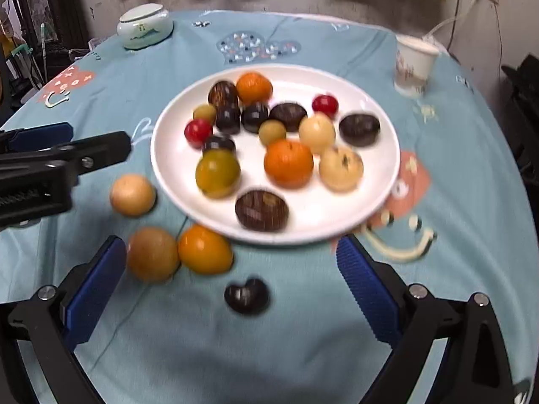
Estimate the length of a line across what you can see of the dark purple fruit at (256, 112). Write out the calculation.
Physical size ≈ 3.6 cm
Opposite edges: (244, 128), (263, 103)
Apparent size = √((263 - 244)² + (128 - 103)²) = 31 px
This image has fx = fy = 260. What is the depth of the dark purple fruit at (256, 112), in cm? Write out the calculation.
Distance from the camera = focal length · physical size / apparent size = 260 · 3.6 / 31 = 30.2 cm
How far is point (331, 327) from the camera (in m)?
0.153
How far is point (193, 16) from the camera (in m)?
0.632
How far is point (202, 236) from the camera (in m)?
0.184
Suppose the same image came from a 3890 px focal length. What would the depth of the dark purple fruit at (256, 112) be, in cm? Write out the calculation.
Distance from the camera = focal length · physical size / apparent size = 3890 · 3.6 / 31 = 451.7 cm
